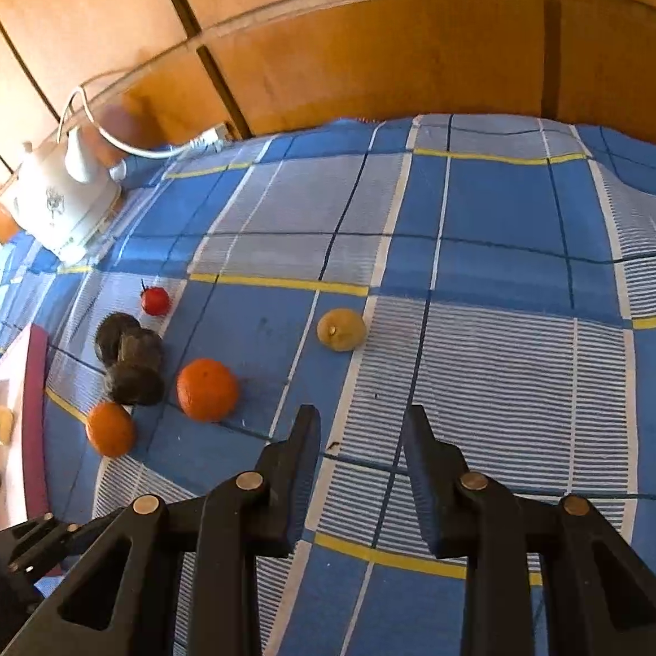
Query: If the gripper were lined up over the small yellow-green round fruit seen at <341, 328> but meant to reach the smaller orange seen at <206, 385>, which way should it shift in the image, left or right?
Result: left
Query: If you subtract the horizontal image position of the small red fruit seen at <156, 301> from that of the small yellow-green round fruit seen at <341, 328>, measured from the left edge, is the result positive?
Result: yes
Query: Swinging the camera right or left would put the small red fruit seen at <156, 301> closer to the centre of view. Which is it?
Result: left
